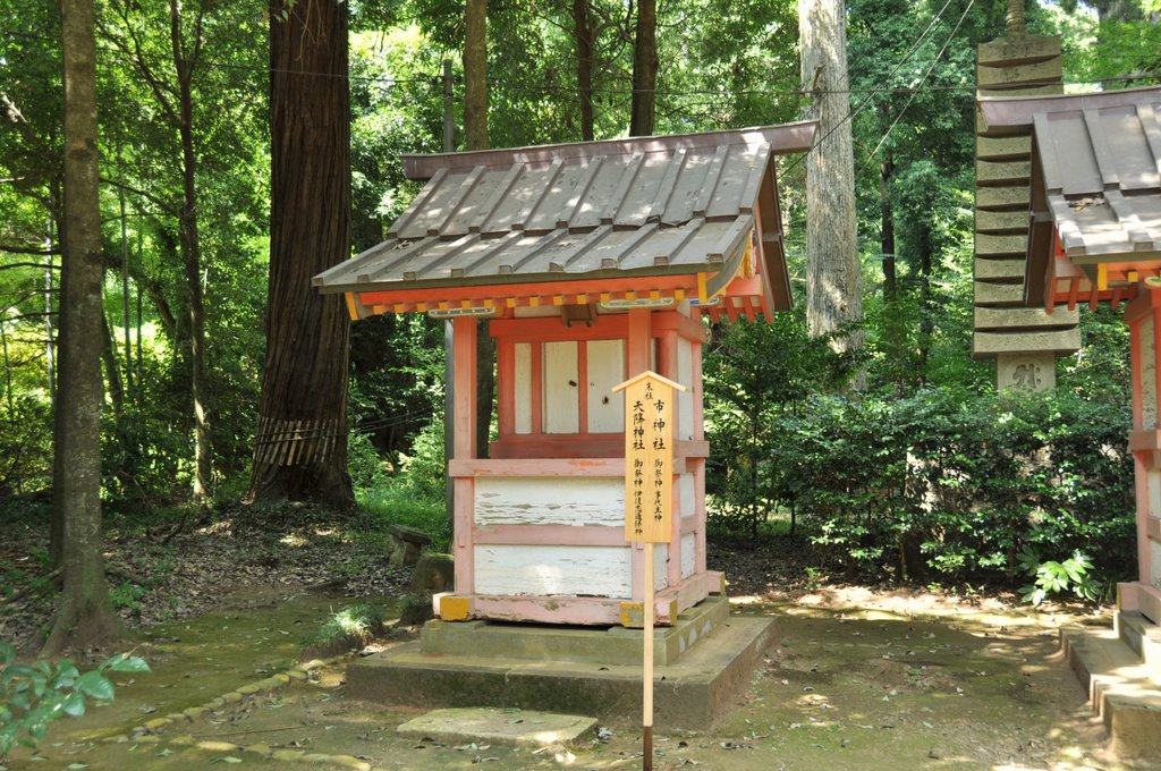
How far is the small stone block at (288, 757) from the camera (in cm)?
543.4
